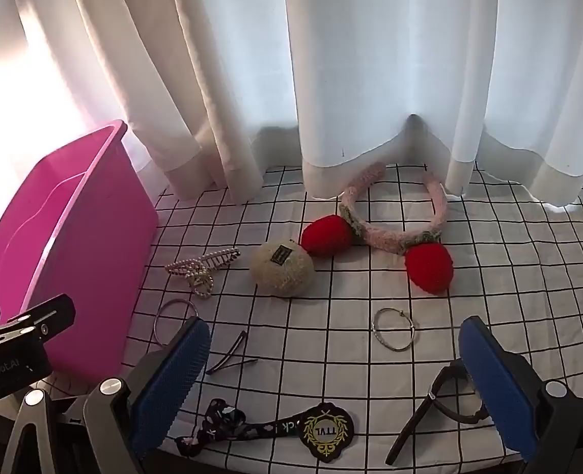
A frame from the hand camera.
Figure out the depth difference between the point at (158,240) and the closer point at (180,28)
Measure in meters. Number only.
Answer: 0.162
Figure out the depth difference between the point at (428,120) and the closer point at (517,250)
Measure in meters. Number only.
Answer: 0.065
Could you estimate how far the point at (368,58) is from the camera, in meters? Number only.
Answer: 0.299
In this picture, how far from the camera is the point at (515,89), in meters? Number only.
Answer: 0.297
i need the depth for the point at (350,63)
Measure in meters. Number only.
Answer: 0.292
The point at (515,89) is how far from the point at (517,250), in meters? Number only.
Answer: 0.216
